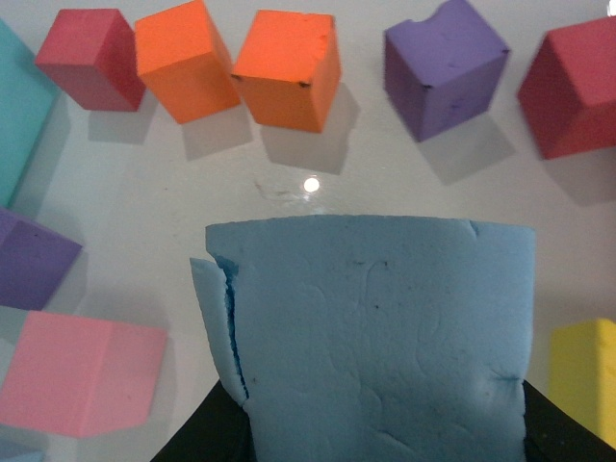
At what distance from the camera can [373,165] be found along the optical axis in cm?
30.2

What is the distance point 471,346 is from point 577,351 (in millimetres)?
171

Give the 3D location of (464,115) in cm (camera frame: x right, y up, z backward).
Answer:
(11.7, 9.1, -28.7)

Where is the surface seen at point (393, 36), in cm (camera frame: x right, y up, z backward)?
(5.8, 13.6, -25.9)

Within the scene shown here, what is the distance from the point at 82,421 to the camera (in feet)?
0.68

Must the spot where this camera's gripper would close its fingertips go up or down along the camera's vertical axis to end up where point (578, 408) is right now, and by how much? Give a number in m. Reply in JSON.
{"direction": "down", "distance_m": 0.060}

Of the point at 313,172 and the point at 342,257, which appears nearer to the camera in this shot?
the point at 342,257

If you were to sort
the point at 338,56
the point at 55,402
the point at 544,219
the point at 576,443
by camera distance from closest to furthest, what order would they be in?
the point at 576,443 → the point at 55,402 → the point at 544,219 → the point at 338,56

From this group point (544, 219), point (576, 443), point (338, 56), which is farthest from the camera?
point (338, 56)

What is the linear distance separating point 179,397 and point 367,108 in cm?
26.8

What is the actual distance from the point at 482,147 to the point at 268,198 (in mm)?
170

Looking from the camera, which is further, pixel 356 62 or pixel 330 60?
pixel 356 62

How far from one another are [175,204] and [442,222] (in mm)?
294

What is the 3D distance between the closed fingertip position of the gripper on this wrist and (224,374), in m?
0.04

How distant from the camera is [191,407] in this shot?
268mm

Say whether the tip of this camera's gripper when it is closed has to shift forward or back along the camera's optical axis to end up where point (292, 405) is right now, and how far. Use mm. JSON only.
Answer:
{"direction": "back", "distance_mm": 34}

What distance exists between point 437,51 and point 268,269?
237mm

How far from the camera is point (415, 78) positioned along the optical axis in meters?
0.25

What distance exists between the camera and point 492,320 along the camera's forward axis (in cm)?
6.3

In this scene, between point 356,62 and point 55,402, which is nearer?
point 55,402

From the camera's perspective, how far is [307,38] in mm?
273

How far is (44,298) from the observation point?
30.9 cm

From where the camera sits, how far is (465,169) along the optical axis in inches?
11.30

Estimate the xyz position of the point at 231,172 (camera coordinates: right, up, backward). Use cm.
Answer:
(-6.5, 5.3, -32.4)

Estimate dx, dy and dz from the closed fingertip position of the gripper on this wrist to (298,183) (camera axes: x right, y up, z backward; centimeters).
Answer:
(-1.6, 6.5, -20.8)

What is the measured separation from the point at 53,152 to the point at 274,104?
0.23m

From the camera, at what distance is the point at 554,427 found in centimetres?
6.4
